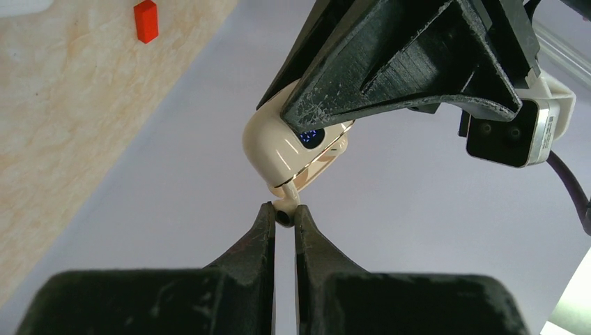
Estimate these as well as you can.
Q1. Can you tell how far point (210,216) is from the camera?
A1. 59.7cm

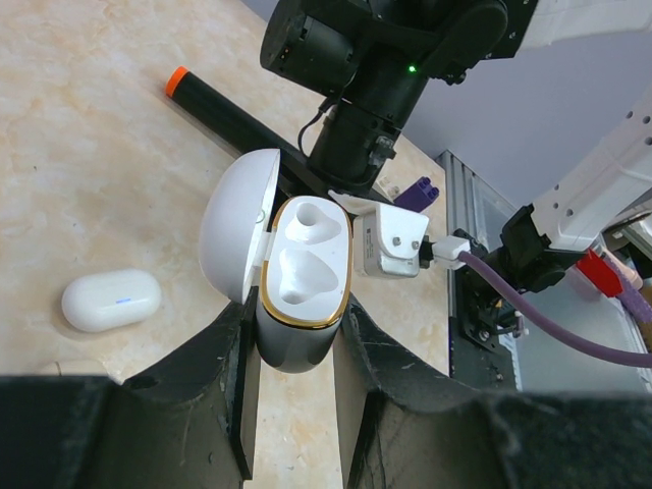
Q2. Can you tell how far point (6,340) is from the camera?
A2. 25.6cm

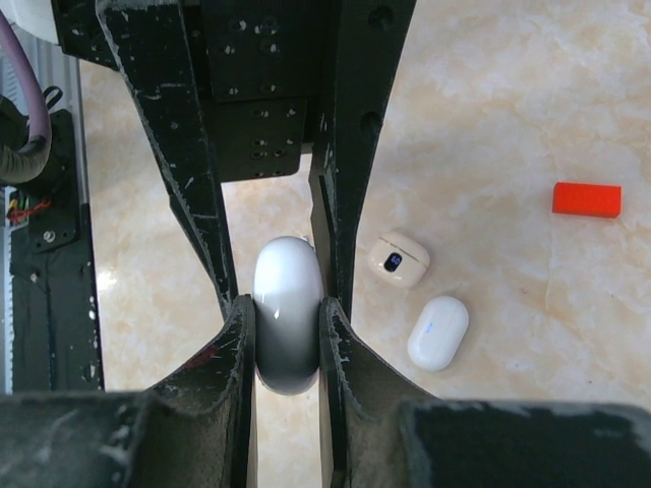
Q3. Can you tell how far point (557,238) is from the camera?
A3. 40.0cm

